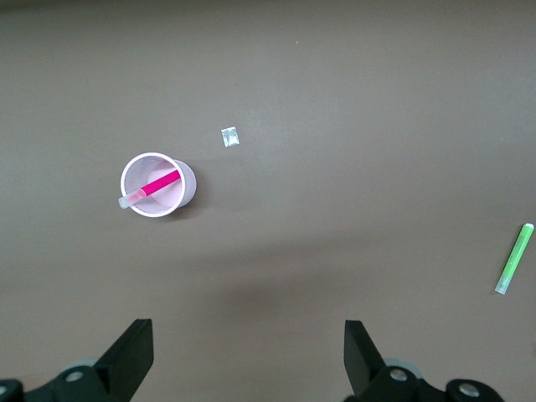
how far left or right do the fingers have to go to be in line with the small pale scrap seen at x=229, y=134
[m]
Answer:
0.058 meters left
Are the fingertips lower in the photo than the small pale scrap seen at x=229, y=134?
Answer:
yes
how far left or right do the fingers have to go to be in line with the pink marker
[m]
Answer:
0.170 meters left
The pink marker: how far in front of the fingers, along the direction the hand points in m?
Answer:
0.297 meters
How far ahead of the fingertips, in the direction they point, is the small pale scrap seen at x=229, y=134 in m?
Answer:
0.388 meters
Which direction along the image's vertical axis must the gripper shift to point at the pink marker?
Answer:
up
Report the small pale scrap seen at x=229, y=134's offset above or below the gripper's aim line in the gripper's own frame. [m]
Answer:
0.145 meters up
